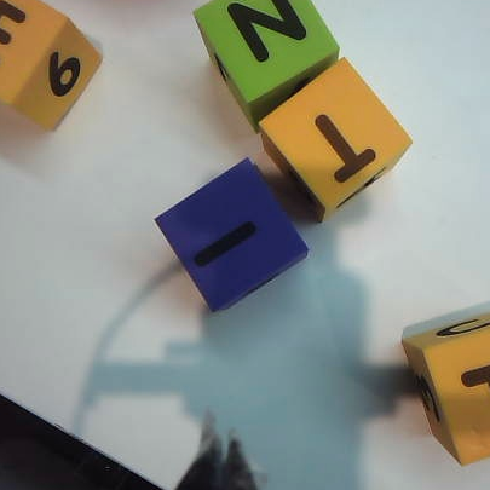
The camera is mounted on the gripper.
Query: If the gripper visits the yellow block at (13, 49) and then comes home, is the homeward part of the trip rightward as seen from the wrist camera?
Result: yes
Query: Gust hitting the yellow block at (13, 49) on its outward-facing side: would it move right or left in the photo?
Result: right
